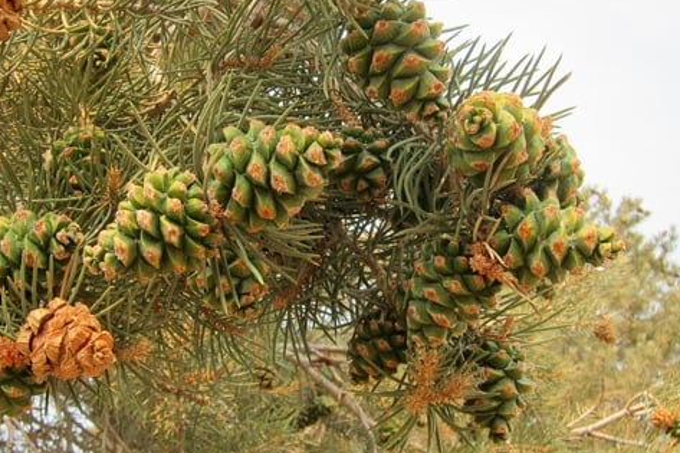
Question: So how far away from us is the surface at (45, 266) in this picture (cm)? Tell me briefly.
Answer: Around 64.1cm.

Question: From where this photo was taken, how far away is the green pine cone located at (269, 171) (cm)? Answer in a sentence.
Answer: That's 57.2cm.

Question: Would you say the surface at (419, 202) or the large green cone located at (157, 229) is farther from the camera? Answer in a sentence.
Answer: The surface at (419, 202) sits farther back.

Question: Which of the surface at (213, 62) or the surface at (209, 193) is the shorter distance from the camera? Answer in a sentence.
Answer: Pretty sure it's the surface at (209, 193).

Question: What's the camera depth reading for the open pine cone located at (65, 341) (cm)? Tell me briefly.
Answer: Maybe 60.1cm.

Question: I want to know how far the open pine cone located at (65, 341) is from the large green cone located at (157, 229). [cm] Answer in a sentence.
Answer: That's roughly 7.0cm.

